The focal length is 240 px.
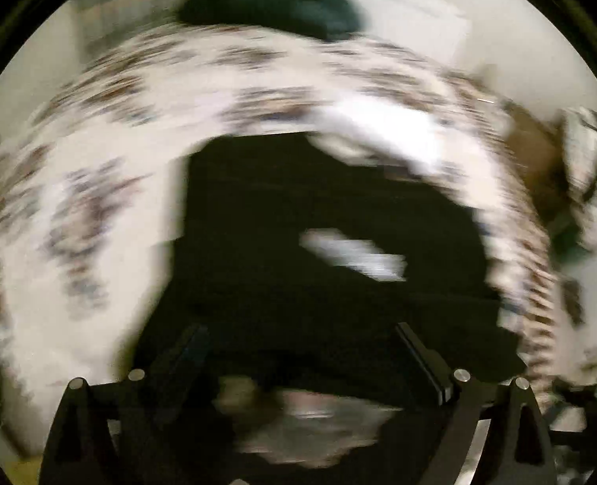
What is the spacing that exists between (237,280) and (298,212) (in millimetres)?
103

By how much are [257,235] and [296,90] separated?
355mm

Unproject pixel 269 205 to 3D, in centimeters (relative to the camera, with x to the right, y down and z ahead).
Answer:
(-3.4, -4.3, 27.9)

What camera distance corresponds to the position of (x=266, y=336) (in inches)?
8.50

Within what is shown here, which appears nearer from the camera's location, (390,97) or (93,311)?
(93,311)

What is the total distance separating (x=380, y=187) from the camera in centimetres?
31.4

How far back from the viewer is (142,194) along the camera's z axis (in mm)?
286

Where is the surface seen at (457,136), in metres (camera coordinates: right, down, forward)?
(0.370, -0.251, 0.436)

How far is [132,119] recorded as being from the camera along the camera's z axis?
342 millimetres

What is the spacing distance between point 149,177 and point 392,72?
28.83 inches

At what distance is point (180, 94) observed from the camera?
392mm

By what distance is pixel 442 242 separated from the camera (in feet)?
0.949

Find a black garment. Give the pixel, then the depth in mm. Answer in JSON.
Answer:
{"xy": [279, 224], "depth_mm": 270}

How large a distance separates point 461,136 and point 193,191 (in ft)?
1.889

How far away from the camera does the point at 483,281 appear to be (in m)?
0.273

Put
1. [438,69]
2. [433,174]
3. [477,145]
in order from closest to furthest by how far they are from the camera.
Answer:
[433,174] < [477,145] < [438,69]

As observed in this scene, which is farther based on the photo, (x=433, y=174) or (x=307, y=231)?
(x=433, y=174)

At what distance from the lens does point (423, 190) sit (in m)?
0.327

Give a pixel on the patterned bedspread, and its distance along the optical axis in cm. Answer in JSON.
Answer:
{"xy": [110, 224], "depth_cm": 25.8}
